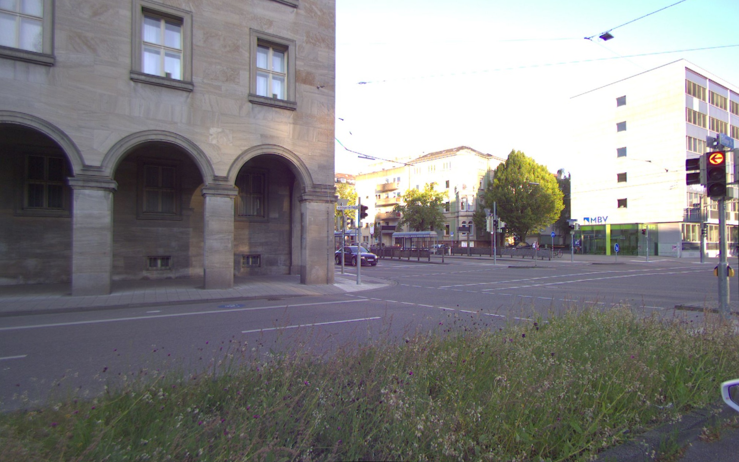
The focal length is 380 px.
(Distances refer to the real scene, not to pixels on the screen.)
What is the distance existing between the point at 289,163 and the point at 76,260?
7.42m

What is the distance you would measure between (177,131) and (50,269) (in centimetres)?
684

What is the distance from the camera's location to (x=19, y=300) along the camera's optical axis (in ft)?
32.7

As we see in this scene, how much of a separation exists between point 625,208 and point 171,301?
2198 inches

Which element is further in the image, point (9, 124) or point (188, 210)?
point (188, 210)

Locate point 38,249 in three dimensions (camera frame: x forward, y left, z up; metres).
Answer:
(13.38, 11.78, -0.53)

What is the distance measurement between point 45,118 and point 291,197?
29.8ft

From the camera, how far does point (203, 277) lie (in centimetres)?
1295

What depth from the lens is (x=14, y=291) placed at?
11196 millimetres

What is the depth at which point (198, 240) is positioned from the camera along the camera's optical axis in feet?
52.5

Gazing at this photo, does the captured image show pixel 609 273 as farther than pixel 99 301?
Yes

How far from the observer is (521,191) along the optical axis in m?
54.3

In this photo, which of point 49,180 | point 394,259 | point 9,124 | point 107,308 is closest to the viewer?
point 107,308

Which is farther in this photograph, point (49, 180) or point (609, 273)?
point (609, 273)

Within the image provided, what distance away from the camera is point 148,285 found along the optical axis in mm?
12963

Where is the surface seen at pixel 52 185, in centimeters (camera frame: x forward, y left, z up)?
(1380, 1164, 169)

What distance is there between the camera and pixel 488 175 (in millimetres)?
67083

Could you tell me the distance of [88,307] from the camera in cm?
988

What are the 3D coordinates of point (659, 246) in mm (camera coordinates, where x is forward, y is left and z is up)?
(46663, -35359, -1556)

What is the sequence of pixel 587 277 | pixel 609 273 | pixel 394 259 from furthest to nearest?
pixel 394 259, pixel 609 273, pixel 587 277

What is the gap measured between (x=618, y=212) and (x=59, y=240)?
58061 millimetres

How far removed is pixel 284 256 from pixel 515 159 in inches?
1912

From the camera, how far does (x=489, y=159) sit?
220 ft
